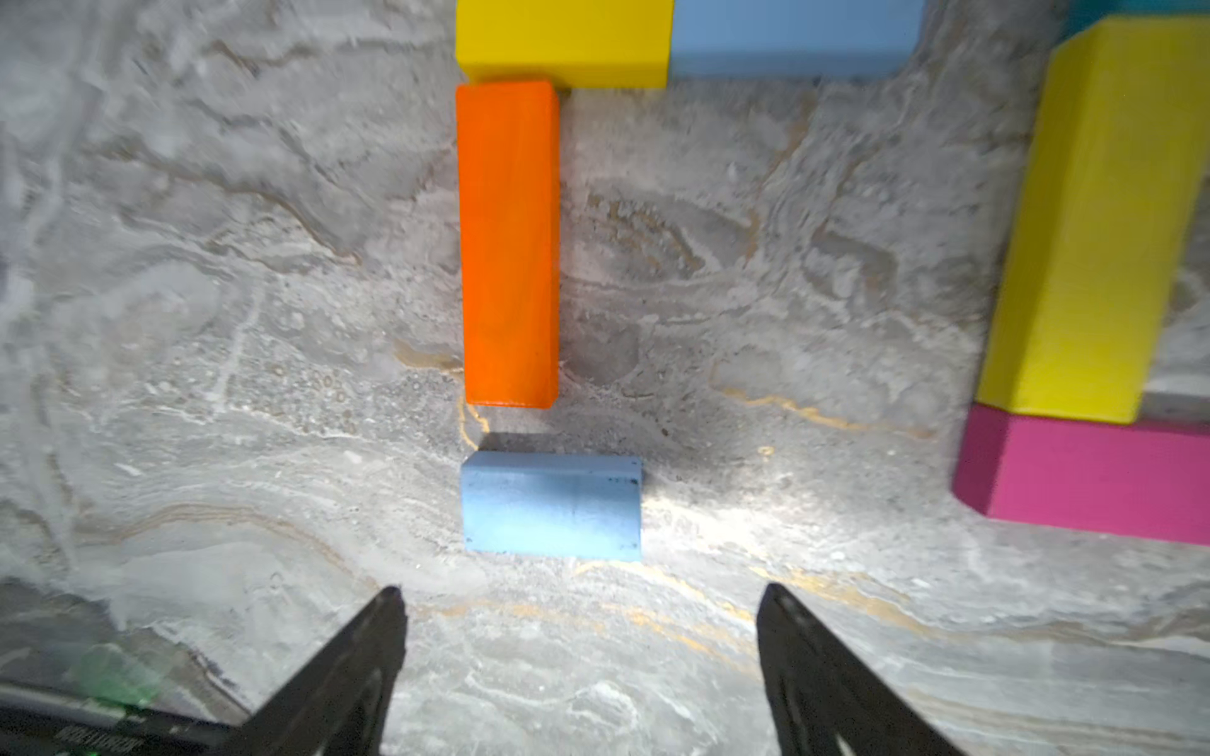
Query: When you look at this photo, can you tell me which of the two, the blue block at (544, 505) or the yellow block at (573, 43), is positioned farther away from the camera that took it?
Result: The blue block.
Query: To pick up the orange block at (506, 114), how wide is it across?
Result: 0.031 meters.
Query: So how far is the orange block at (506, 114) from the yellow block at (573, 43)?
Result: 0.026 meters.
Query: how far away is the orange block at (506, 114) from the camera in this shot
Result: 0.126 meters.
